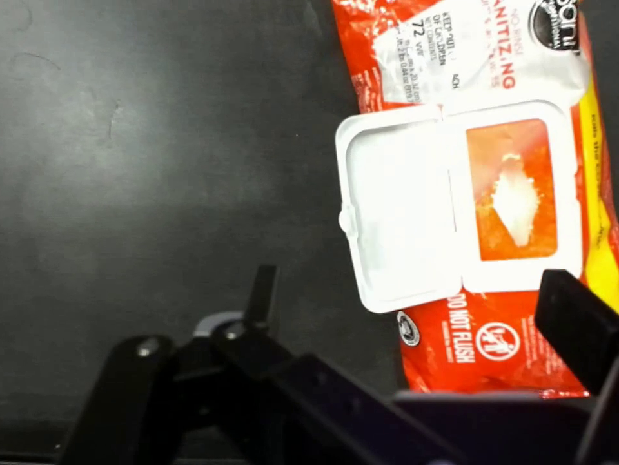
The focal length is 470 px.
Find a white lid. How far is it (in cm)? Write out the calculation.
Location: (407, 215)
Edge pixels: (339, 218), (574, 183)
Size in the image = √((574 - 339)² + (218 - 183)²) = 238 px
Physical size ≈ 12.8 cm
Distance = focal length · physical size / size in the image = 470 · 12.8 / 238 = 25.3 cm
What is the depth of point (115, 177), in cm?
31.2
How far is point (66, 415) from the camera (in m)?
0.348
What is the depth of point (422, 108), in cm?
26.3
